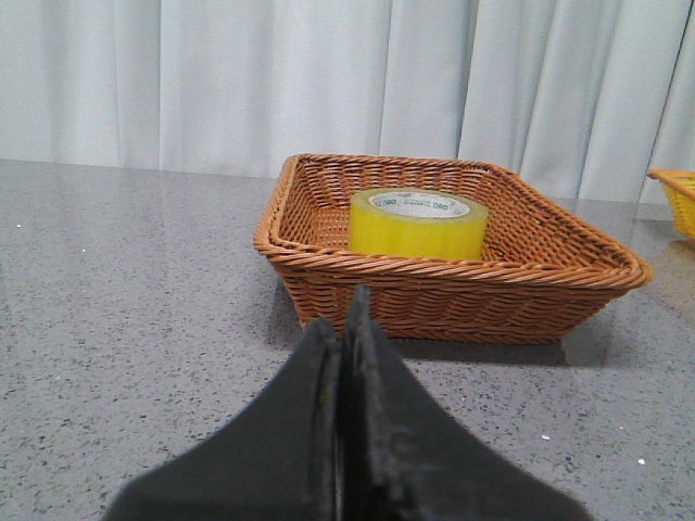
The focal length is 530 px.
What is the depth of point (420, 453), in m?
0.067
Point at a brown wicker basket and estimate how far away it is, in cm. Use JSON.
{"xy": [326, 212], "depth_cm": 59.2}
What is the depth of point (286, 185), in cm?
46.4
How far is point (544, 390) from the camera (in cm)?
30.6
